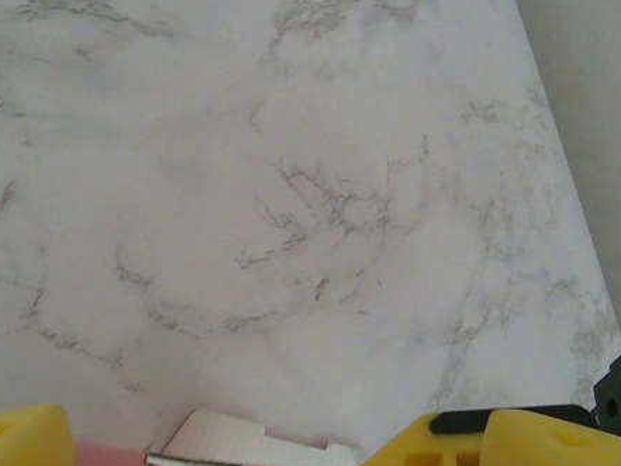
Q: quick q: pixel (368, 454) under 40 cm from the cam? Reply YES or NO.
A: YES.
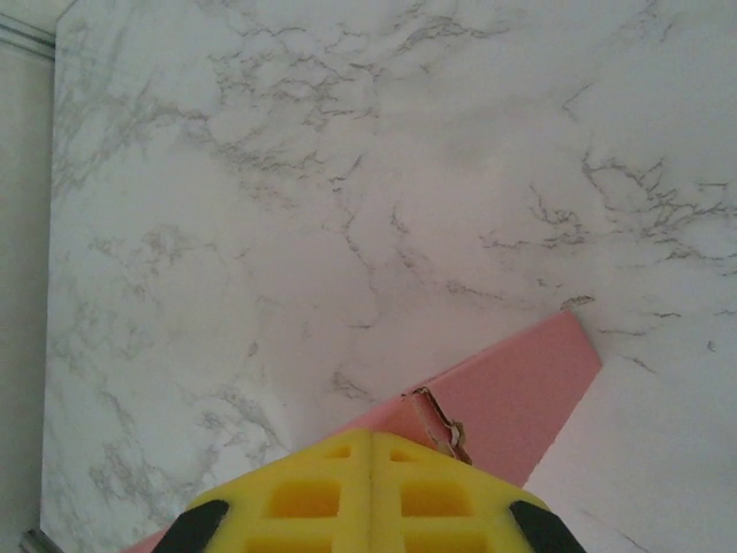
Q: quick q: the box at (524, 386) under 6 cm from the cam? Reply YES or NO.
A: NO.
